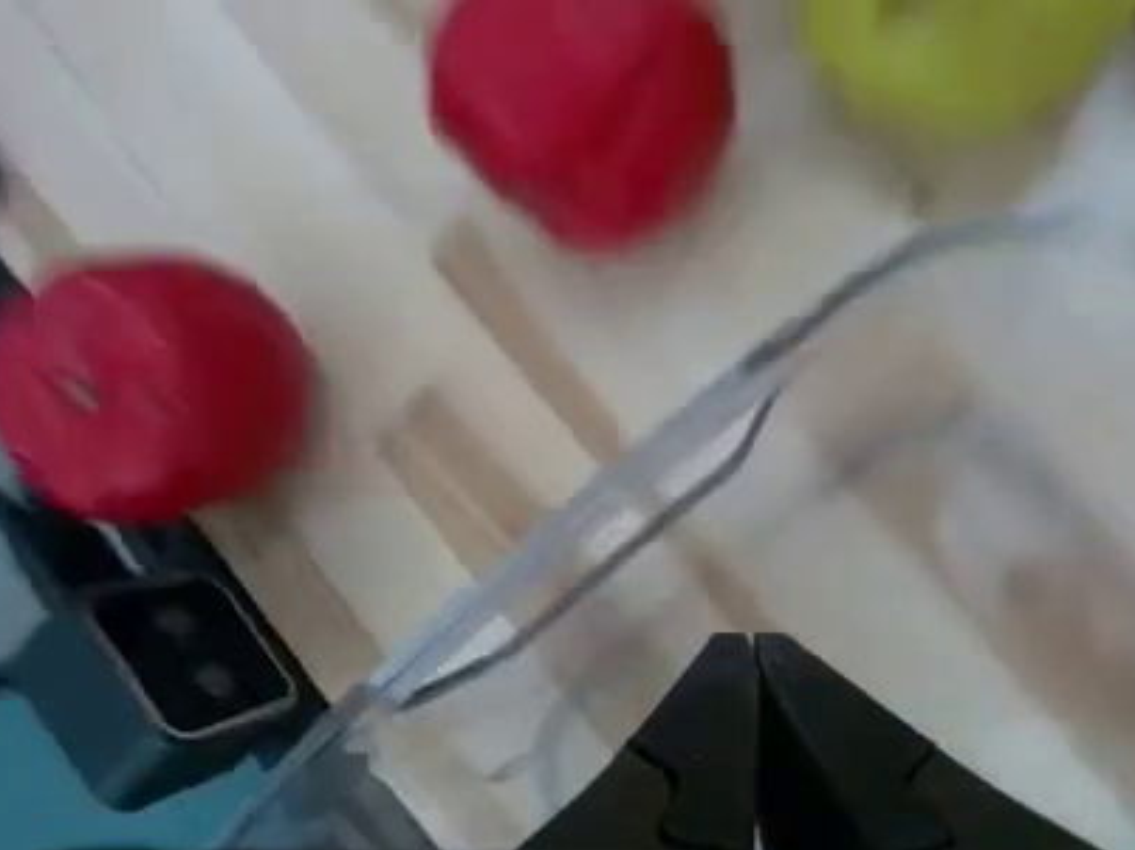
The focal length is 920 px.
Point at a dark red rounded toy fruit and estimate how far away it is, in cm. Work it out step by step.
Pixel: (145, 365)
Opposite edges: (133, 262), (159, 520)
Apparent size = sqrt((159 - 133)**2 + (520 - 262)**2) = 259 px
Actual size ~ 5.8 cm
Distance = focal length * actual size / apparent size = 920 * 5.8 / 259 = 20.6 cm
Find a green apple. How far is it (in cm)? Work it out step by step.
Pixel: (950, 69)
Opposite edges: (820, 69), (1096, 69)
Apparent size = 1096 - 820 = 276 px
Actual size ~ 5.2 cm
Distance = focal length * actual size / apparent size = 920 * 5.2 / 276 = 17.3 cm
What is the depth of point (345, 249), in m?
0.245
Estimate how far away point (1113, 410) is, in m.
0.205
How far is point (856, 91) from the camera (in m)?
0.186
